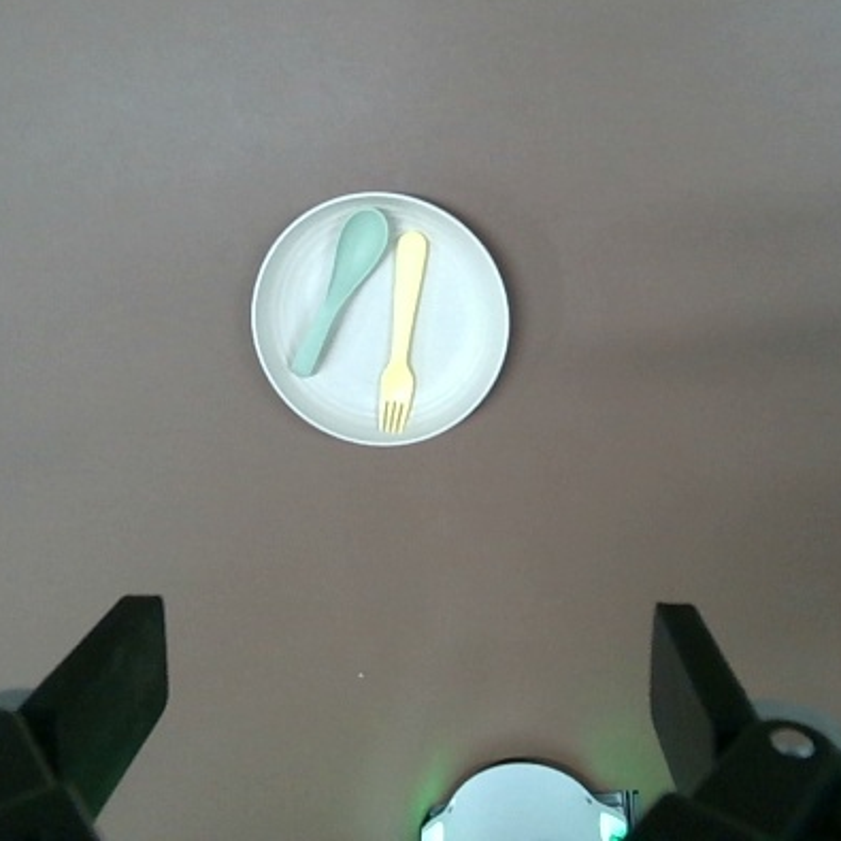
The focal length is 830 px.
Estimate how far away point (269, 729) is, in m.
0.73
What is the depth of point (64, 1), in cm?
61.3
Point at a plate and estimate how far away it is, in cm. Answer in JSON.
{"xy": [463, 307], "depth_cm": 64.1}
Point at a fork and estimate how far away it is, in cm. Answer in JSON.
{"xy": [409, 254], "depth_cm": 63.0}
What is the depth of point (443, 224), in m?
0.62
